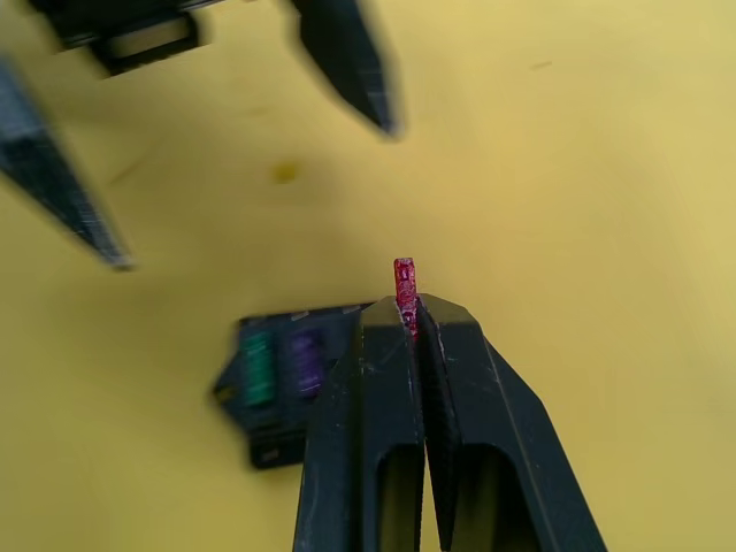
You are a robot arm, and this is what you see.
Which one's further back, the spot at pixel (239, 381) or the red fuse seen at (406, 283)? Answer: spot at pixel (239, 381)
Find the depth of the spot at pixel (281, 464). [cm] Leave out the unit. Answer: 14.0
Tell me the distance between the red fuse seen at (406, 283) and the spot at pixel (221, 447). [cm] Leave out the unit. Answer: 9.1
If I'm looking through this camera, how far away is the spot at pixel (289, 439)? [cm] Leave out the unit. Answer: 14.2
distance from the spot at pixel (451, 403) to the spot at pixel (274, 403)? [cm] Leave out the unit. Answer: 9.4
I wonder if the spot at pixel (389, 409) is further away from the camera than the spot at pixel (274, 403). Return a boolean. Answer: False
What is the distance between the spot at pixel (389, 409) and the spot at pixel (289, 439), measured point to point? [cm] Leave out the unit. Answer: 9.1
Any idea how far the spot at pixel (239, 381) is from the spot at pixel (281, 464)? [cm] Leave out the unit. Answer: 2.9
